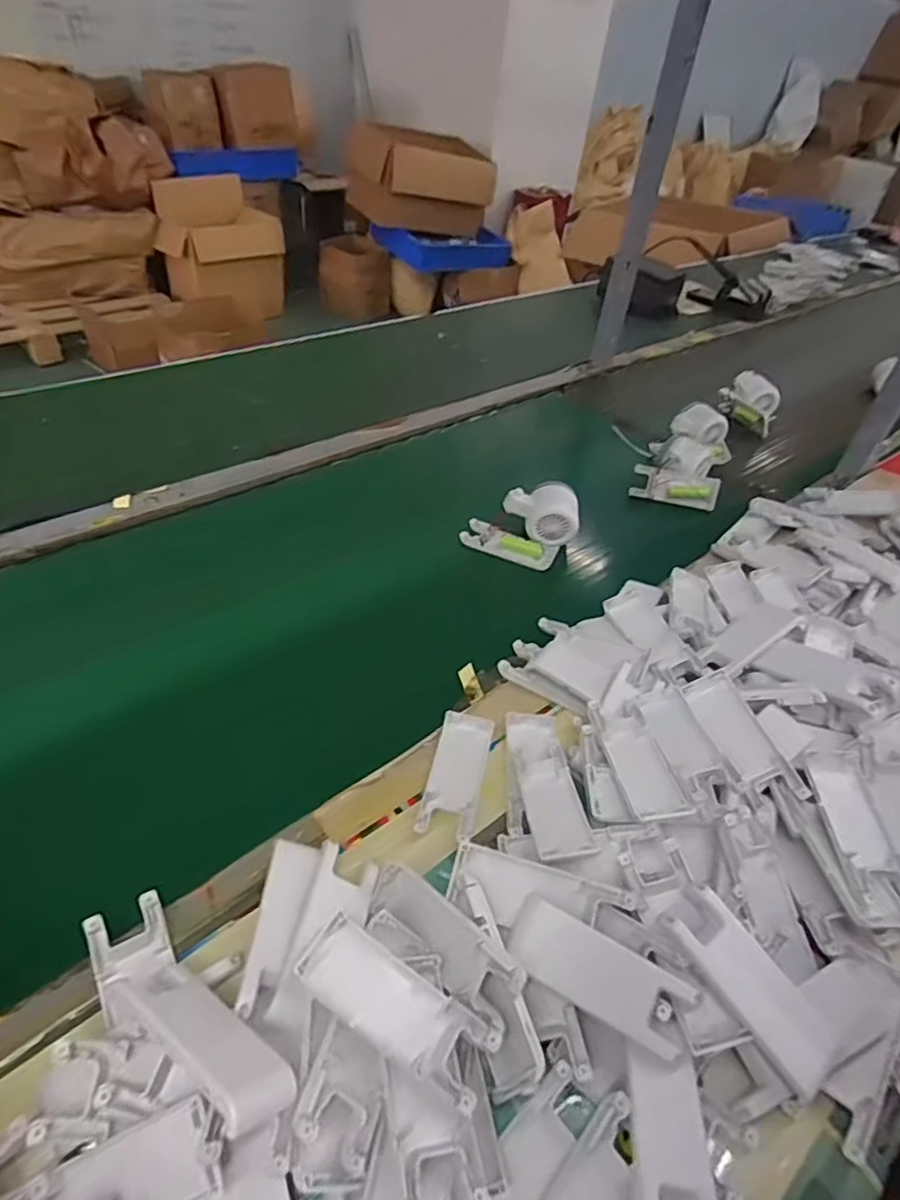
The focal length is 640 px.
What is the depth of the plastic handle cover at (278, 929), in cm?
36.8
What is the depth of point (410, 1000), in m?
0.315
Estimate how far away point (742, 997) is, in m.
0.341
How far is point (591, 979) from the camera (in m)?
0.343
